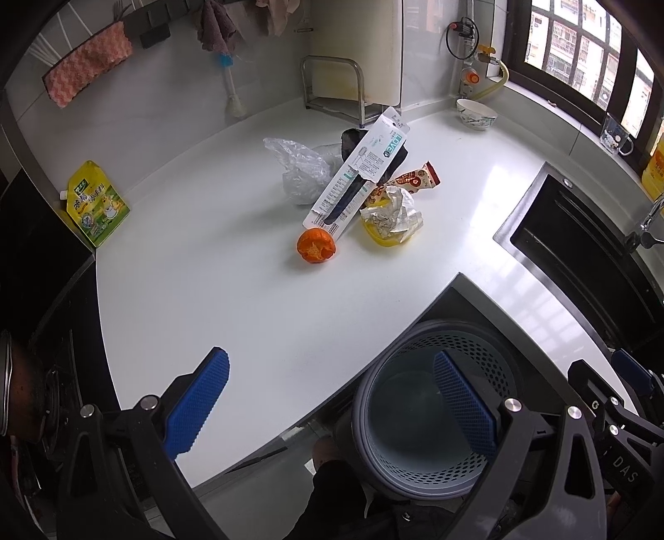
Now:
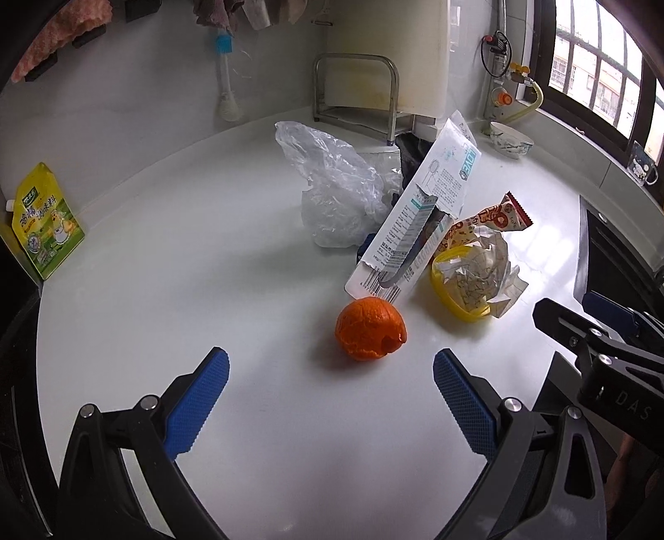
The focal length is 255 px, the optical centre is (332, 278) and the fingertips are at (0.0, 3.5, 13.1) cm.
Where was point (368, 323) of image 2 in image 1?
[312, 240]
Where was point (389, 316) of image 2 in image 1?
[322, 236]
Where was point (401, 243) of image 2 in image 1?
[335, 199]
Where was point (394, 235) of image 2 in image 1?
[332, 195]
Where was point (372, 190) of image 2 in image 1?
[321, 170]
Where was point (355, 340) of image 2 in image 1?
[306, 250]
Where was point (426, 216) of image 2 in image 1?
[350, 183]
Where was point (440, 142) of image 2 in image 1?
[370, 134]
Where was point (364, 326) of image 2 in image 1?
[310, 242]
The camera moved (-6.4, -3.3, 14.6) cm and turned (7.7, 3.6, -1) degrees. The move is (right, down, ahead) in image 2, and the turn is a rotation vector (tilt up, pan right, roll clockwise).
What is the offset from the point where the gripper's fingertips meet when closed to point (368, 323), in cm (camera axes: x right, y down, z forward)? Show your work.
Same point in image 1: (312, 240)
Lens distortion: small
Corrected for the turn = (312, 240) rotated by (-7.7, -3.6, 1) degrees = (296, 274)
Disparity in x = 296 - 368 = -72 px
Pixels from centre = 296 - 332 = -36 px
Depth = (focal length · move right - pixels from centre · move ahead) / disparity = (255 · (-6.4) - (-36) · 14.6) / (-72) = (-1632 - (-525.6)) / (-72) = -1106.4 / (-72) = 15.4 cm
Right of the camera = (x - centre x) · depth / focal length = (368 - 332) · 15.4 / 255 = 2.2 cm
Down from the camera = (y - centre y) · depth / focal length = (323 - 278) · 15.4 / 255 = 2.7 cm
From the fingertips = (right, down, depth) - fingertips = (2.2, 2.7, 15.4) - (0.0, 3.5, 13.1) = (2.2, -0.8, 2.3) cm
Between the fingers? no
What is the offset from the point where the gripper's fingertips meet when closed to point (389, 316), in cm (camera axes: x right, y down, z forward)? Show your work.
Same point in image 1: (322, 236)
Lens distortion: small
Corrected for the turn = (322, 236) rotated by (-7.7, -3.6, 1) degrees = (307, 270)
Disparity in x = 307 - 389 = -82 px
Pixels from centre = 307 - 332 = -25 px
Depth = (focal length · move right - pixels from centre · move ahead) / disparity = (255 · (-6.4) - (-25) · 14.6) / (-82) = (-1632 - (-365)) / (-82) = -1267 / (-82) = 15.5 cm
Right of the camera ≈ 3.6 cm
Down from the camera ≈ 2.3 cm
From the fingertips = (right, down, depth) - fingertips = (3.6, 2.3, 15.5) - (0.0, 3.5, 13.1) = (3.6, -1.2, 2.4) cm
Between the fingers? no
